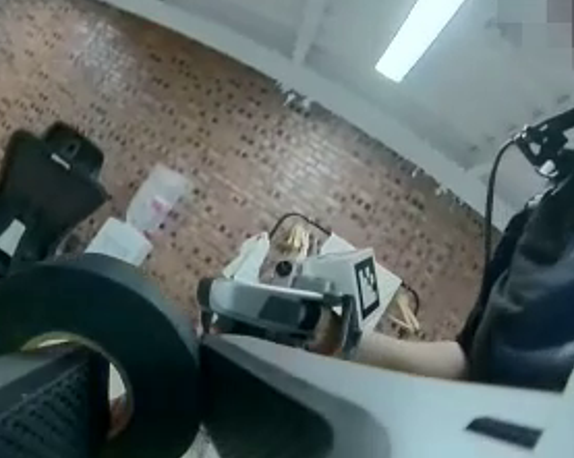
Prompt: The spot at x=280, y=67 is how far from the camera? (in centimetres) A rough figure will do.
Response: It's about 242 centimetres away.

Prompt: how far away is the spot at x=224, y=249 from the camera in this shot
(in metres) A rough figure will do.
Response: Somewhere near 2.23 metres.

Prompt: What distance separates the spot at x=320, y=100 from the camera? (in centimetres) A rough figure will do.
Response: It's 246 centimetres away.

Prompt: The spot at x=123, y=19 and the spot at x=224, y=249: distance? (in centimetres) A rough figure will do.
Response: My estimate is 230 centimetres.

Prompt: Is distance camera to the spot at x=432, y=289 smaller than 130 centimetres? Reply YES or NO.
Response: NO

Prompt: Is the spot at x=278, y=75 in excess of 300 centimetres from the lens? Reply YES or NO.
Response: NO

